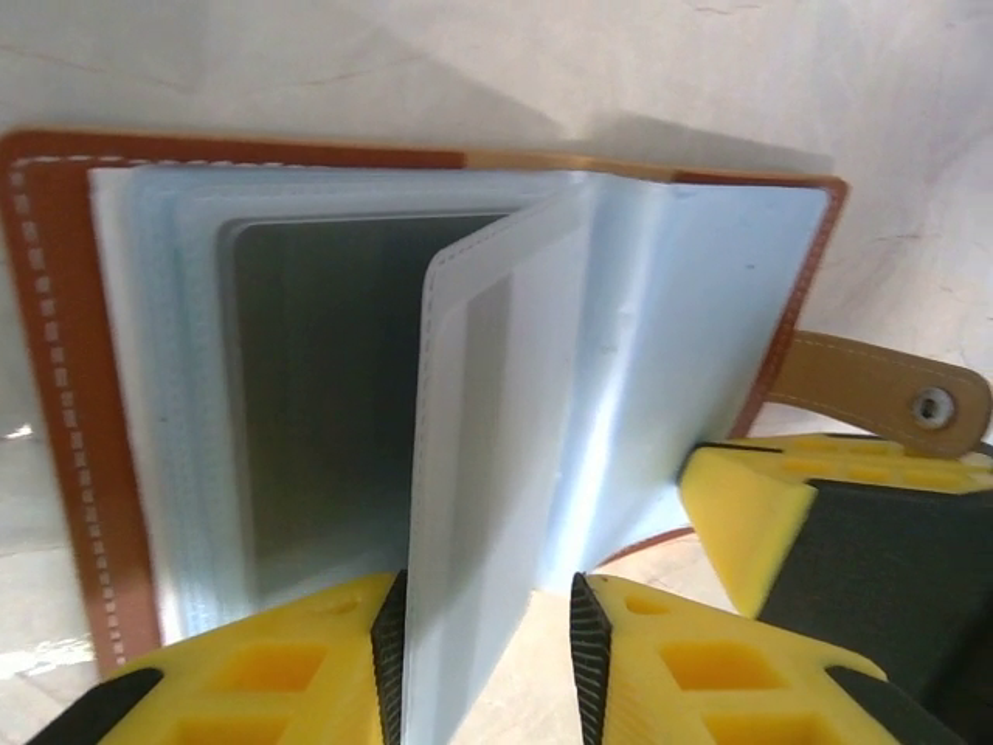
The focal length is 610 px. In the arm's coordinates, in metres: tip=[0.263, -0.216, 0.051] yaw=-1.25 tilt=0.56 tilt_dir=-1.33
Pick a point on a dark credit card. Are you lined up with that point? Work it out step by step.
Dark credit card: pixel (318, 404)
Where the gripper would land: (464, 570)
Offset right in the image ≈ -0.013 m
Offset up in the image ≈ 0.024 m
Image right, in the arm's axes = (cos(yaw), sin(yaw)) = (cos(-1.25), sin(-1.25)) = (0.315, -0.949)
Image up, in the arm's axes = (-sin(yaw), cos(yaw)) = (0.949, 0.315)
Move = offset right × image right + offset up × image up = -0.013 × (0.315, -0.949) + 0.024 × (0.949, 0.315) = (0.019, 0.020) m
Goal = tip + move = (0.263, -0.216) + (0.019, 0.020) = (0.282, -0.196) m
Distance to move = √(0.019² + 0.020²) = 0.028 m
Lined up (within 0.02 m)? 0.028 ≥ 0.02, so no
